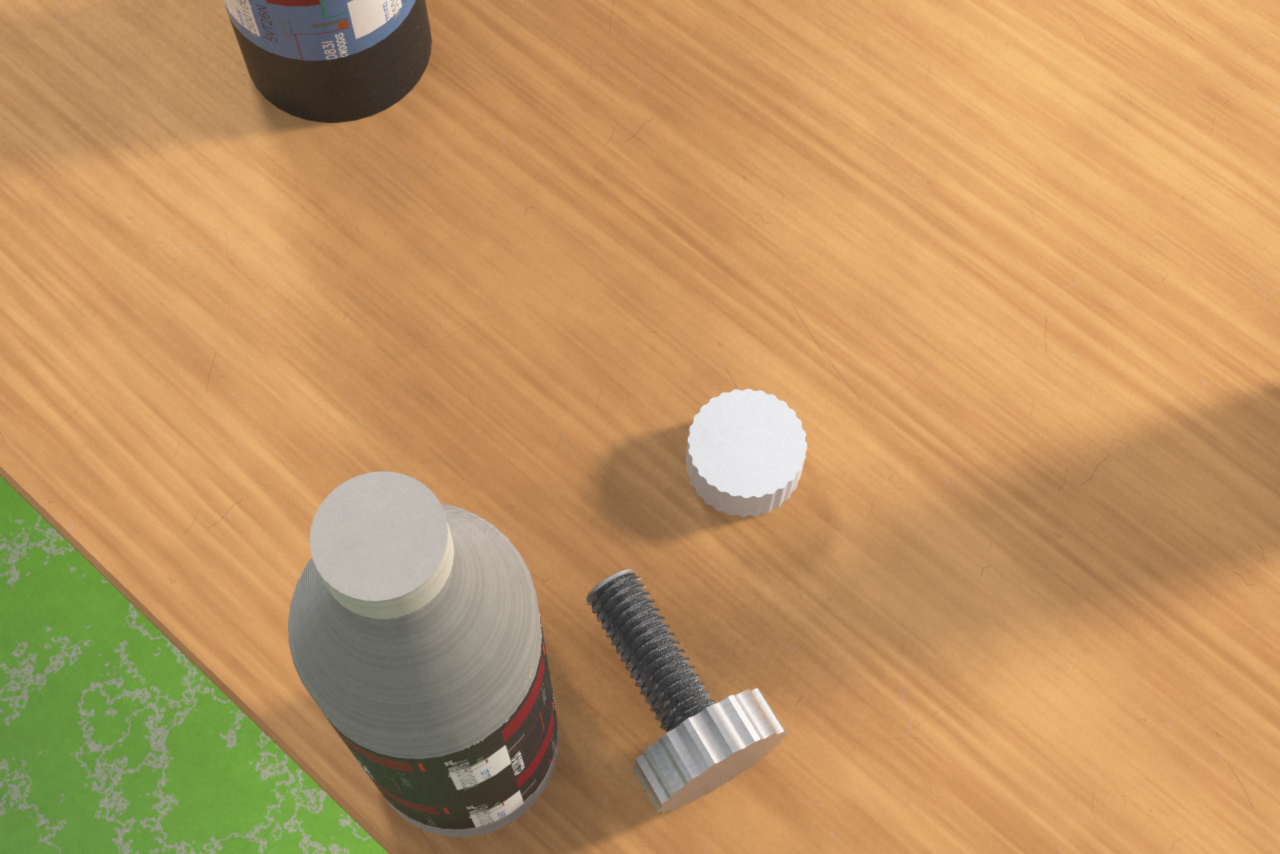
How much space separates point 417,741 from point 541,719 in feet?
0.232

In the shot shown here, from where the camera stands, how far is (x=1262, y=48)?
640mm

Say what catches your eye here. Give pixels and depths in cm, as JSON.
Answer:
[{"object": "cap", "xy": [745, 452], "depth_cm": 54.3}, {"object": "bottle", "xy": [426, 654], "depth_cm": 36.1}]

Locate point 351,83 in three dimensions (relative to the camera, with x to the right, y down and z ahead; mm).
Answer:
(-111, -133, 600)

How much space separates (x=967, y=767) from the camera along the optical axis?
1.697ft

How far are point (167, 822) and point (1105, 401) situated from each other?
921mm

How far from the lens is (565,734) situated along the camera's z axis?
520 millimetres

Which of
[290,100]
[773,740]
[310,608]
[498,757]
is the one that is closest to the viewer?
[310,608]

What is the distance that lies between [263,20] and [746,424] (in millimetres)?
230

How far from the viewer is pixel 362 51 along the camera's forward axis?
0.586m

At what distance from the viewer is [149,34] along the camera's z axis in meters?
0.637

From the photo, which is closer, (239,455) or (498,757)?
(498,757)

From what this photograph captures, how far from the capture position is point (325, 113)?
61.5 centimetres

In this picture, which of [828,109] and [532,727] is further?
[828,109]

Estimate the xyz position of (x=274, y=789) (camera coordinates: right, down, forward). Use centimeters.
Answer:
(-29.4, 29.1, 125.0)

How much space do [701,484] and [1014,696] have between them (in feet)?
0.422

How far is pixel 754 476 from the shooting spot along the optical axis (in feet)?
1.769

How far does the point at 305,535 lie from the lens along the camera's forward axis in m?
0.549
